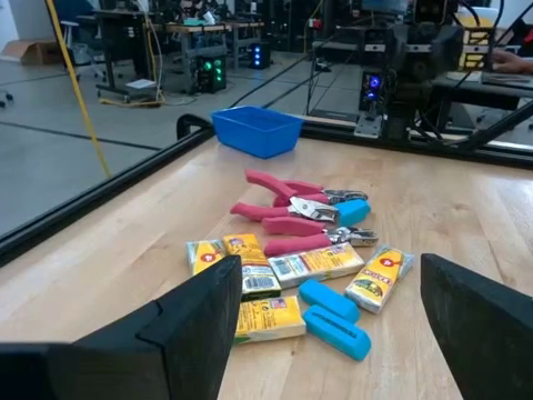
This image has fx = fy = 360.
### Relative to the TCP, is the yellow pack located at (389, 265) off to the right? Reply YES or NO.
YES

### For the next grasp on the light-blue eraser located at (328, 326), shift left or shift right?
Going by the photo, right.

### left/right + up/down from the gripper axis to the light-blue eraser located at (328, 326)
It's 0.016 m to the right and 0.134 m down.

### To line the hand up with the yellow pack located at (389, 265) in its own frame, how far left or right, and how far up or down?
In gripper coordinates, pointing the fingers straight at the yellow pack located at (389, 265) calls for a shift of 0.083 m to the right and 0.124 m down.

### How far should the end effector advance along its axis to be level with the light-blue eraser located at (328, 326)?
Around 0.140 m to go.

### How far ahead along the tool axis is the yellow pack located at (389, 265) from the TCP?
Roughly 0.220 m.

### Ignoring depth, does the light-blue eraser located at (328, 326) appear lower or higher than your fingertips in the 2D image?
The light-blue eraser located at (328, 326) is lower in the 2D image.

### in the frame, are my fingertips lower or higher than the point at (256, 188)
In the frame, the fingertips appear lower than the point at (256, 188).

